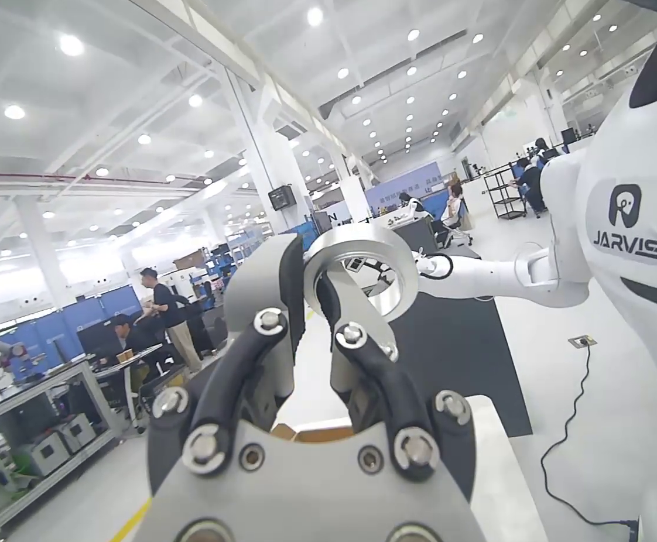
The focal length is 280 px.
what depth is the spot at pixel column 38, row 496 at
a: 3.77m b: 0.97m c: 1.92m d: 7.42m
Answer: c
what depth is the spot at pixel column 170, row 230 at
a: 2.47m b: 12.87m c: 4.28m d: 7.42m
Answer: d
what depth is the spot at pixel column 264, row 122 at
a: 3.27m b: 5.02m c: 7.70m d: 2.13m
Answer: b
